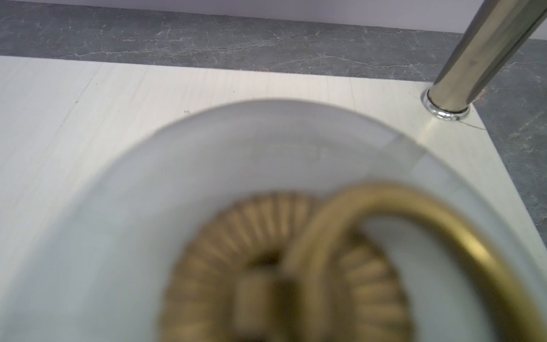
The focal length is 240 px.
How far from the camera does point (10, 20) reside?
32.3 cm

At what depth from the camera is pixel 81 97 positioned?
0.160 metres

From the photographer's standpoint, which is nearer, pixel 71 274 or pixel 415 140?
pixel 71 274

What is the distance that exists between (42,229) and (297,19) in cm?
35.6

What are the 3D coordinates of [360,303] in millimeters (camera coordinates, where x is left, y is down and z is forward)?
(-32, 45, 87)

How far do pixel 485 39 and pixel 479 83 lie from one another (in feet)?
0.081

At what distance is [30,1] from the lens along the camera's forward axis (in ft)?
1.147

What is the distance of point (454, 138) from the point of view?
0.154m

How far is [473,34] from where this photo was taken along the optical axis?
0.136m

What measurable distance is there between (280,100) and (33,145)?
0.151 meters

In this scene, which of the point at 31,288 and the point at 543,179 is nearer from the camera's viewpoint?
the point at 31,288

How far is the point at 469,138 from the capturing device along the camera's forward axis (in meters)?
0.154

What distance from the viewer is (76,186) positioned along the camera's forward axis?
125 mm

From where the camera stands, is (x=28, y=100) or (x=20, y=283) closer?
(x=20, y=283)

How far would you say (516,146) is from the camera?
241mm

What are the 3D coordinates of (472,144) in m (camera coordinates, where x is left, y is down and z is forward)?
(-0.121, -0.015, 0.151)

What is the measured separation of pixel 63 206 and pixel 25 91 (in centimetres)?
10.1

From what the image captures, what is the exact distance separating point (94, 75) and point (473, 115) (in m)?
0.263

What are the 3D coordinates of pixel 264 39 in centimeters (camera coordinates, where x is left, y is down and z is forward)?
(1.2, -16.0, 32.2)

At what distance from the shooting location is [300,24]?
1.131 ft

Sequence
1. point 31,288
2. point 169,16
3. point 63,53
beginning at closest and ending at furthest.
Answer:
point 31,288 < point 63,53 < point 169,16

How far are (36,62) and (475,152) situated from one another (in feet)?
1.003

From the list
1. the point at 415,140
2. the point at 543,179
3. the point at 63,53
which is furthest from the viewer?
the point at 63,53
